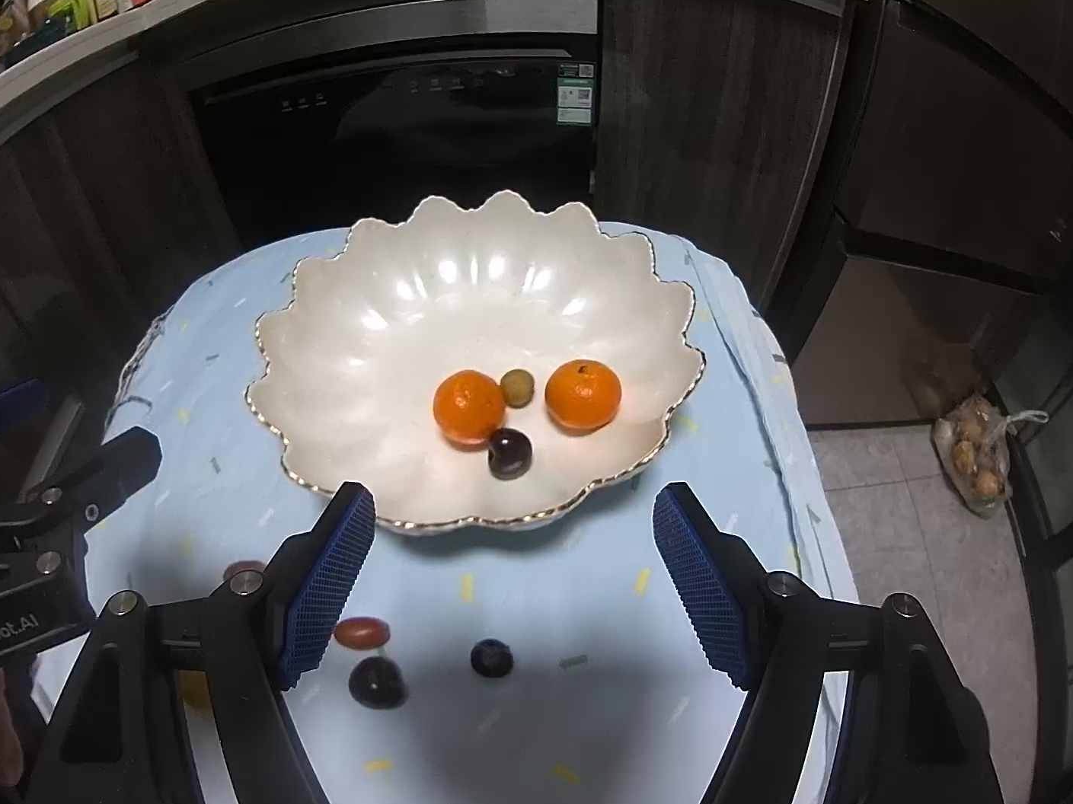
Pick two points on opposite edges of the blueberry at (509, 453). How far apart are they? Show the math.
Real size ≈ 3.0 cm
Opposite edges: (509, 429), (509, 479)
Size in the image = 479 − 429 = 50 px
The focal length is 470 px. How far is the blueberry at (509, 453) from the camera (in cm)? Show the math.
Depth = focal length × real size ÷ size in the image = 470 × 3.0 ÷ 50 = 28.2 cm
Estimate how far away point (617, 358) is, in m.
0.32
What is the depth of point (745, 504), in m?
0.25
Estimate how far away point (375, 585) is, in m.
0.23
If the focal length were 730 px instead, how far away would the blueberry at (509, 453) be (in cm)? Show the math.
Depth = focal length × real size ÷ size in the image = 730 × 3.0 ÷ 50 = 43.8 cm
